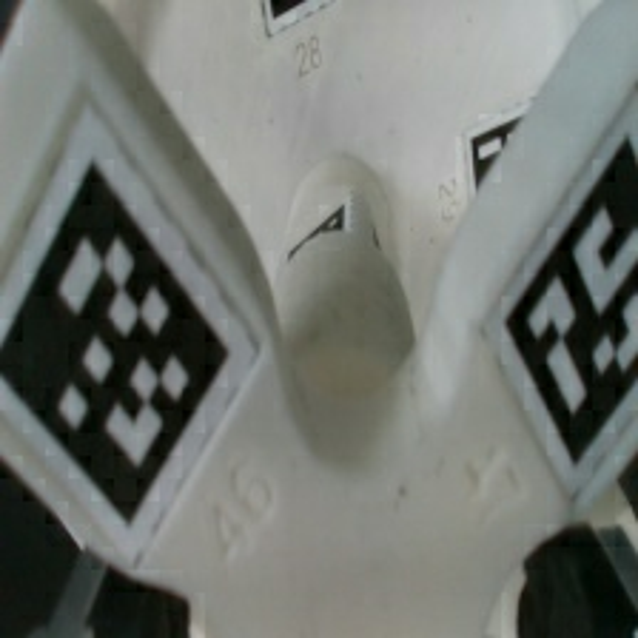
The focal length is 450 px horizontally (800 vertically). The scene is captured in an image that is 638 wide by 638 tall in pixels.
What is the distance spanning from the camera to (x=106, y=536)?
6.2 cm

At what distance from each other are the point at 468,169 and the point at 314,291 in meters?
0.099

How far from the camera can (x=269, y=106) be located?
0.546ft

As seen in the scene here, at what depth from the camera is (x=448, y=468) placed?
6.9 centimetres

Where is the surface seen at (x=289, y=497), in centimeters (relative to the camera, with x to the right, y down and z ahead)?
(-0.5, 1.5, 6.5)

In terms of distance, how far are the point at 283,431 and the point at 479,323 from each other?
0.095 feet

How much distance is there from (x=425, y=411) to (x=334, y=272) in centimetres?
3.2

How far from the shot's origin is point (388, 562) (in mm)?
71

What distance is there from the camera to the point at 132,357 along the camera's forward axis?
0.188 feet

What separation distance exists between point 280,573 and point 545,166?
0.164ft

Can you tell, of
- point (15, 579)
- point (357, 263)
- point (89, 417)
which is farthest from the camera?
point (15, 579)

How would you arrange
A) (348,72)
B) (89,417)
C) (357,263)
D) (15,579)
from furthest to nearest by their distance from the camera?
(15,579) → (348,72) → (357,263) → (89,417)

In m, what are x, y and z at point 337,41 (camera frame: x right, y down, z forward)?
(0.005, -0.055, 0.160)

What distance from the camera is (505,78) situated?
16.0cm

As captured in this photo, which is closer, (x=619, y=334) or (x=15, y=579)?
(x=619, y=334)

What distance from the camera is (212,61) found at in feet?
0.539

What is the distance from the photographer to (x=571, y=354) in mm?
65

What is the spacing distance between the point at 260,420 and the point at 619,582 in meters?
0.058

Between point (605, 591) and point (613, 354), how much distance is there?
21 millimetres

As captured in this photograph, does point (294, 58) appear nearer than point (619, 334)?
No

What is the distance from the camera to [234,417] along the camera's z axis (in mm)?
61

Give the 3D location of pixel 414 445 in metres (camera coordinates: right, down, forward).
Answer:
(0.014, 0.011, 0.068)

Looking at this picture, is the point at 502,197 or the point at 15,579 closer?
the point at 502,197
